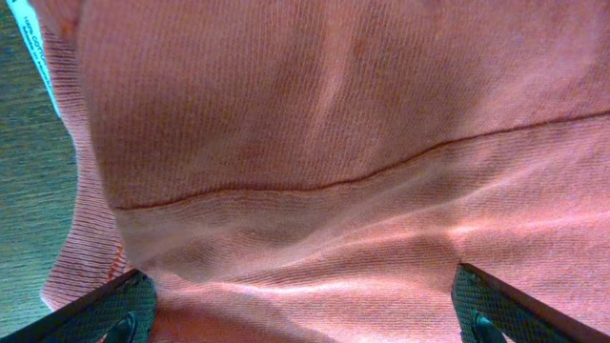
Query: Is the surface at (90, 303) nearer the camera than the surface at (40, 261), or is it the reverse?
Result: surface at (90, 303)
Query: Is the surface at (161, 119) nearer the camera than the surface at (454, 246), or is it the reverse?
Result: surface at (161, 119)
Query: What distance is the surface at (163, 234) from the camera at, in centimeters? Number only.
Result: 9
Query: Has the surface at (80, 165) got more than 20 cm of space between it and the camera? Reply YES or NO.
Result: NO.
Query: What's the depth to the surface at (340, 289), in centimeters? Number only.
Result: 10
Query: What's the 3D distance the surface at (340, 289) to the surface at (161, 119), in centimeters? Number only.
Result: 7
